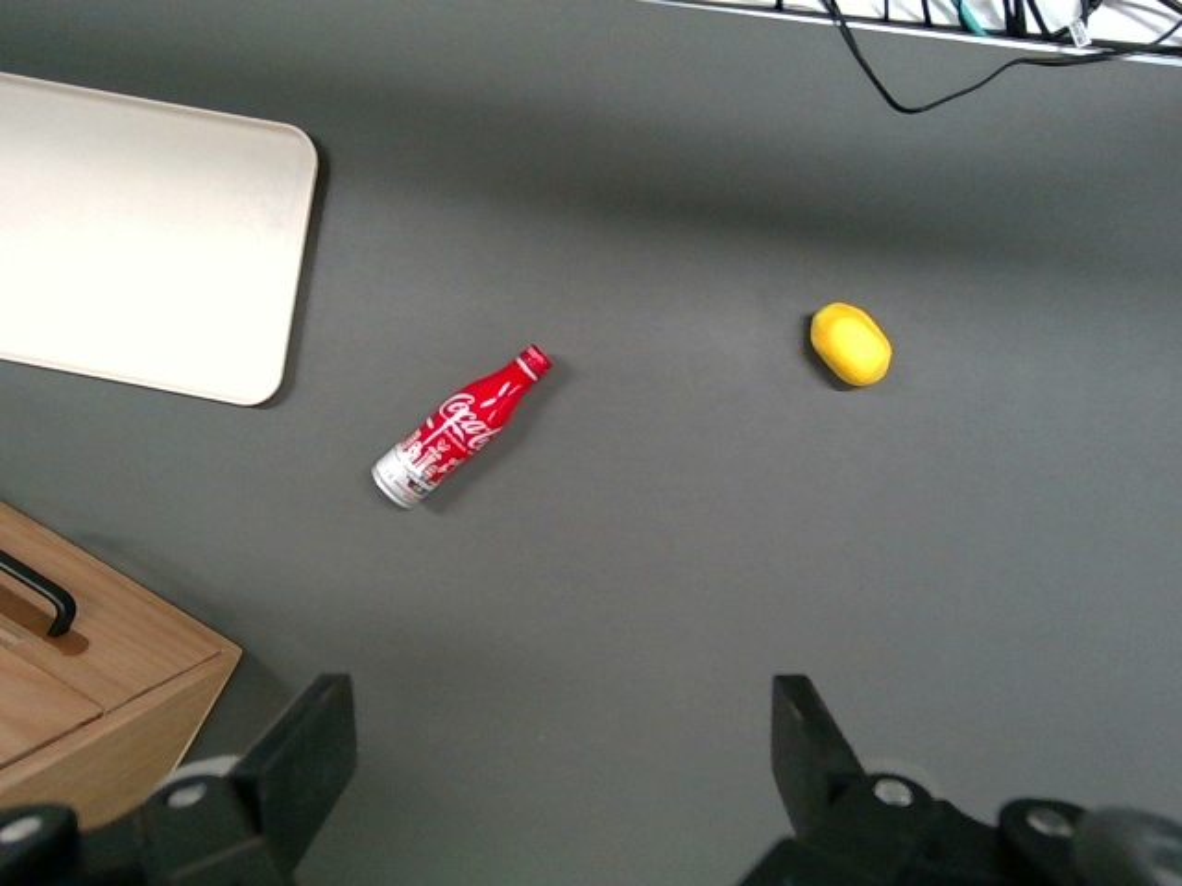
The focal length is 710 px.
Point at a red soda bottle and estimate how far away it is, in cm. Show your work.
Location: (460, 429)
Edges: (384, 493), (545, 354)
Apparent size = sqrt((545 - 384)**2 + (493 - 354)**2) = 213 px
Actual size ~ 19.5 cm
Distance from the camera = focal length * actual size / apparent size = 710 * 19.5 / 213 = 65.0 cm
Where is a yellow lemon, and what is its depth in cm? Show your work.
Location: (852, 344)
Edges: (821, 309), (879, 381)
Apparent size = sqrt((879 - 821)**2 + (381 - 309)**2) = 92 px
Actual size ~ 8.5 cm
Distance from the camera = focal length * actual size / apparent size = 710 * 8.5 / 92 = 65.6 cm
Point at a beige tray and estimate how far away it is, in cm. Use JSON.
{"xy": [146, 240], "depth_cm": 67.8}
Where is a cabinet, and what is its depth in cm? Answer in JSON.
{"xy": [109, 694], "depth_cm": 55.2}
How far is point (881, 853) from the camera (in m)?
0.083
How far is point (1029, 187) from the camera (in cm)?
66.7
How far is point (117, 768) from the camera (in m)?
0.579
